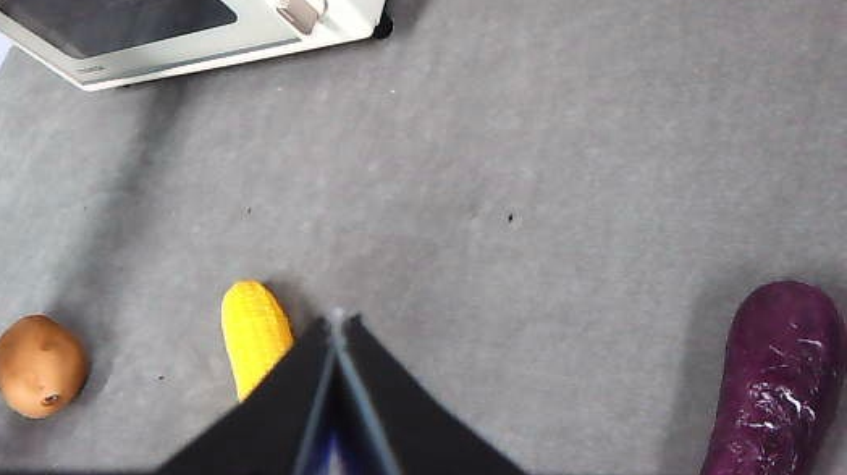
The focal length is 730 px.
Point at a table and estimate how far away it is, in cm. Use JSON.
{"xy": [540, 130], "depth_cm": 44.2}
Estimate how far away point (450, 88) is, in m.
0.498
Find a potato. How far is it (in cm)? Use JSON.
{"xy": [39, 365], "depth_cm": 53.6}
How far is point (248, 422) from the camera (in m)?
0.090
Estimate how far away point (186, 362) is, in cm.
51.9
